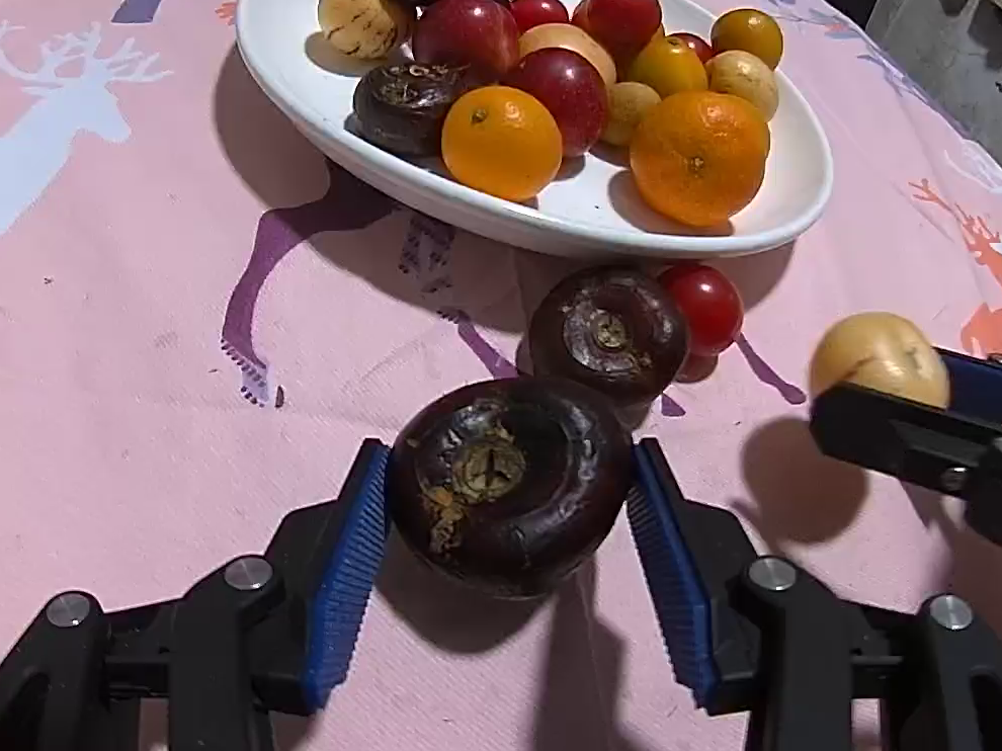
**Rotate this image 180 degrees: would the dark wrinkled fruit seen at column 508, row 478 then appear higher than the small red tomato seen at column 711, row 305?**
yes

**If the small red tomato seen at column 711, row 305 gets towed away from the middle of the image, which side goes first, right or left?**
right

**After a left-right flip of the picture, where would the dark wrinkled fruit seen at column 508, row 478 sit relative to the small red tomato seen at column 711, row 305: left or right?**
right

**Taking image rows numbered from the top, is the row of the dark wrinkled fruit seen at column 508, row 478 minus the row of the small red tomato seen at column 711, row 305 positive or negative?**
positive

